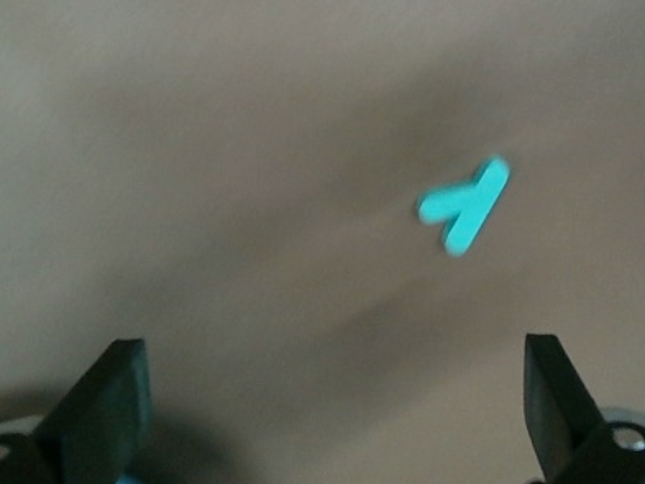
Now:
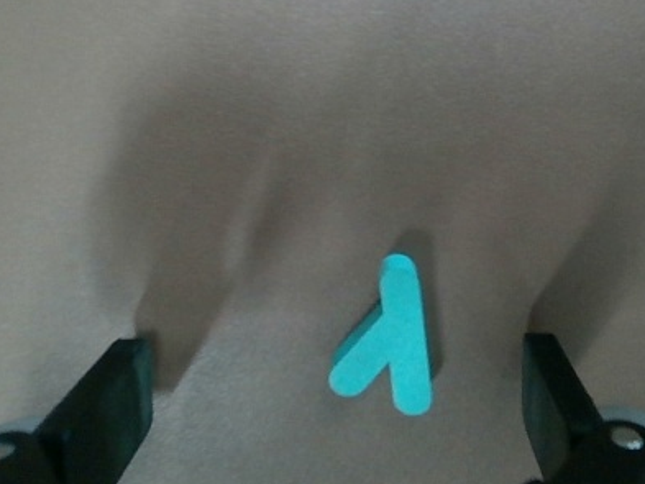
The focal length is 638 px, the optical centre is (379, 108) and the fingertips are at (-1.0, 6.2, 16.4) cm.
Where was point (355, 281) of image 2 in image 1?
[461, 163]
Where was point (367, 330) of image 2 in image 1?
[458, 190]
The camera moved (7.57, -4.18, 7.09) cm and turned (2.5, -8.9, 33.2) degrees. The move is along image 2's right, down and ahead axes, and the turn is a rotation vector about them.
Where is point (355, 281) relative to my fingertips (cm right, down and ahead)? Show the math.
In image 1: (461, 163)
Lens distortion: small
Corrected for the turn = (461, 163) rotated by (-2.5, 8.9, -33.2) degrees = (585, 107)
Disparity in x = 585 - 355 = 230 px
Pixels from centre = 585 - 379 = 206 px
Depth = (focal length · move right - pixels from centre · move ahead) / disparity = (638 · 7.57 - 206 · 7.09) / 230 = (4829.66 - 1460.54) / 230 = 3369.12 / 230 = 14.6 cm
Right of the camera = (x - centre x) · depth / focal length = (355 - 379) · 14.6 / 638 = -0.5 cm
Down from the camera = (y - centre y) · depth / focal length = (281 - 108) · 14.6 / 638 = 4.0 cm
From the fingertips = (right, down, depth) - fingertips = (-0.5, 4.0, 14.6) - (-1.0, 6.2, 16.4) = (0.5, -2.2, -1.8) cm
Between the fingers? no
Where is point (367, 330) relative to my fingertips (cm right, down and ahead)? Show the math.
In image 1: (458, 190)
Lens distortion: small
Corrected for the turn = (458, 190) rotated by (-2.5, 8.9, -33.2) degrees = (598, 133)
Disparity in x = 598 - 367 = 231 px
Pixels from centre = 598 - 379 = 219 px
Depth = (focal length · move right - pixels from centre · move ahead) / disparity = (638 · 7.57 - 219 · 7.09) / 231 = (4829.66 - 1552.71) / 231 = 3276.95 / 231 = 14.2 cm
Right of the camera = (x - centre x) · depth / focal length = (367 - 379) · 14.2 / 638 = -0.3 cm
Down from the camera = (y - centre y) · depth / focal length = (330 - 108) · 14.2 / 638 = 4.9 cm
From the fingertips = (right, down, depth) - fingertips = (-0.3, 4.9, 14.2) - (-1.0, 6.2, 16.4) = (0.7, -1.3, -2.2) cm
Between the fingers? maybe
